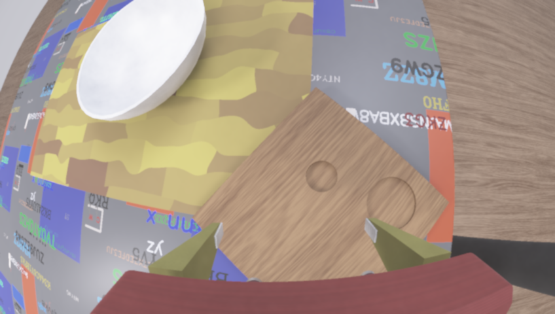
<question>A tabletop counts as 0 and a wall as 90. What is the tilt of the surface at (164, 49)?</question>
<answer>0 degrees.</answer>
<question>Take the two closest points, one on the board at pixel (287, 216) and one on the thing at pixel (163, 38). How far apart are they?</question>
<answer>8.8 cm.</answer>
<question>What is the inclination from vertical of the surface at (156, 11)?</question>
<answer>33 degrees.</answer>
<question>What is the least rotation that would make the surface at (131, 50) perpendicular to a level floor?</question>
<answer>53 degrees.</answer>
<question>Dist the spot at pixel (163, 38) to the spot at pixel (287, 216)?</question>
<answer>25.3 cm.</answer>
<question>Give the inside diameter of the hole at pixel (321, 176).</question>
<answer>2.4 cm.</answer>
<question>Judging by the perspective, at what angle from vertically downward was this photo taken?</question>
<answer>16 degrees.</answer>
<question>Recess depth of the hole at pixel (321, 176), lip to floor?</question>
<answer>0.4 cm.</answer>
